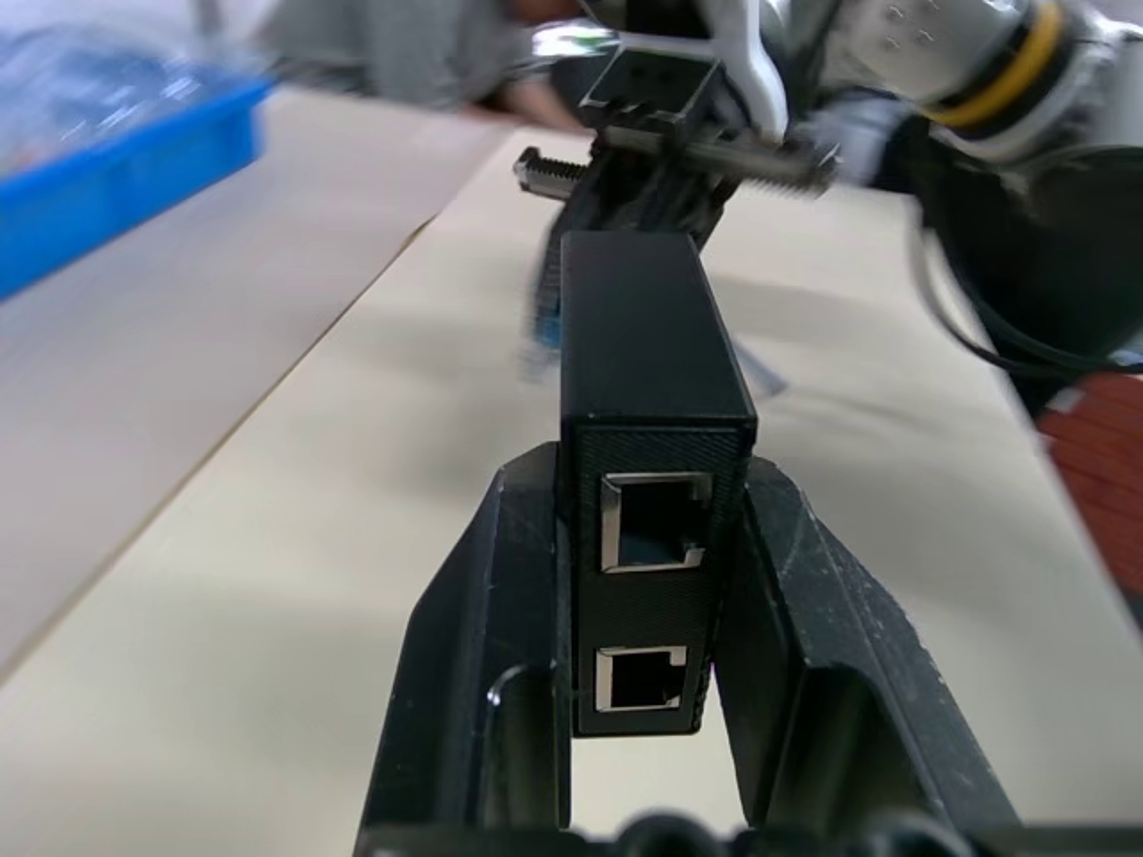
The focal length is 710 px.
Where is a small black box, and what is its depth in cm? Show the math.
Position in the image: (661, 424)
Edges: (561, 482), (743, 482)
Span in the image = 743 - 561 = 182 px
True span ~ 1.9 cm
Depth = focal length * true span / span in the image = 710 * 1.9 / 182 = 7.4 cm
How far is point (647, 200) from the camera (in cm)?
22.7
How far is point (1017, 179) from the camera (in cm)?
30.3
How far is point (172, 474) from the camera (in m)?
0.29
